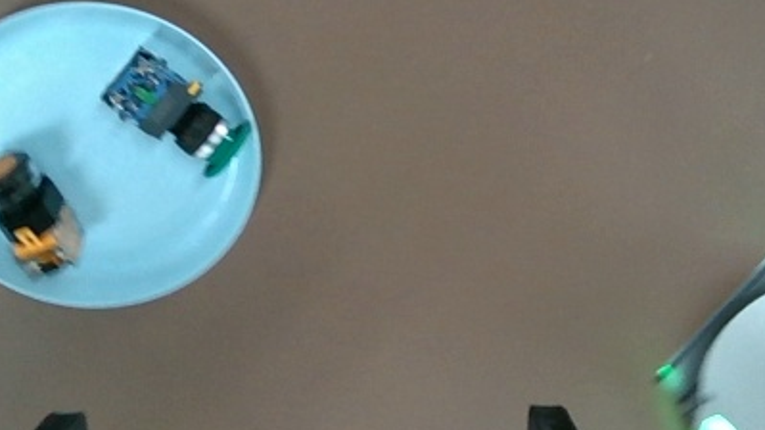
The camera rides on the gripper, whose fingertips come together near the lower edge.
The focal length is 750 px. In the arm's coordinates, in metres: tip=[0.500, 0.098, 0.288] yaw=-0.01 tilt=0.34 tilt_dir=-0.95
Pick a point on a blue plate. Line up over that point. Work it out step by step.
Blue plate: pixel (22, 85)
Spot straight below the gripper: (238, 82)
Offset right in the picture ~ -0.118 m
Offset up in the picture ~ 0.005 m
Picture right, in the arm's axes = (cos(yaw), sin(yaw)) = (cos(-0.01), sin(-0.01)) = (1.000, -0.010)
Picture up, in the arm's axes = (-sin(yaw), cos(yaw)) = (0.010, 1.000)
Move = offset right * picture right + offset up * picture up = -0.118 * (1.000, -0.010) + 0.005 * (0.010, 1.000) = (-0.118, 0.006) m
Target = tip + move = (0.500, 0.098) + (-0.118, 0.006) = (0.382, 0.104) m
Distance to move = sqrt((-0.118)**2 + 0.006**2) = 0.118 m
Lined up before moving (within 0.02 m)? 0.118 >= 0.02, so no
